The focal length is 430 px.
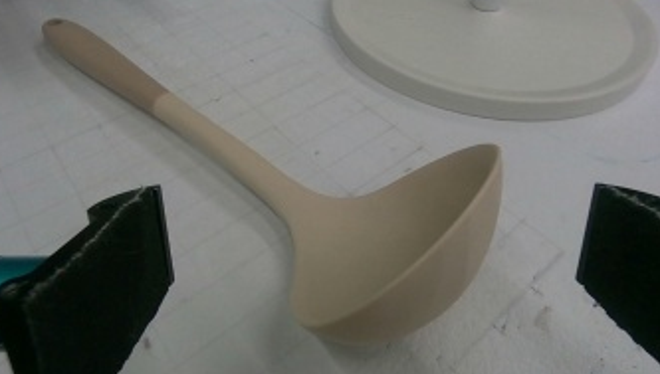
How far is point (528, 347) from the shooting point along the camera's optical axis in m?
0.149

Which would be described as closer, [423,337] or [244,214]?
[423,337]

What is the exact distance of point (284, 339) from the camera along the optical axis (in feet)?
0.491

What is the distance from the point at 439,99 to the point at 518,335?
12.7 centimetres

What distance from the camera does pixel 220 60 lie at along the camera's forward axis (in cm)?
26.0

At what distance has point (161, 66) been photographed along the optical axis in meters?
0.256

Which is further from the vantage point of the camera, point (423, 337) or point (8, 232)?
point (8, 232)

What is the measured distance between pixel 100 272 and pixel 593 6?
334 millimetres

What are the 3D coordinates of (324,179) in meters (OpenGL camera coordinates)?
(-0.003, 0.004, -0.198)

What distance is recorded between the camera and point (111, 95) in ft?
0.777

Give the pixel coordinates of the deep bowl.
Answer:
[403, 244]

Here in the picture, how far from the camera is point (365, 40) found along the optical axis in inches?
10.06

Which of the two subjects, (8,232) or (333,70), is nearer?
(8,232)

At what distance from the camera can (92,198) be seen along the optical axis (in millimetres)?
189

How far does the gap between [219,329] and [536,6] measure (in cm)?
28.0

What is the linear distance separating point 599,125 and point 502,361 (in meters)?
0.146

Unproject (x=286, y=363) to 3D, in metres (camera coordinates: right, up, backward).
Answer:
(-0.015, -0.059, -0.144)

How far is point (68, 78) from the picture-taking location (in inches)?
9.74
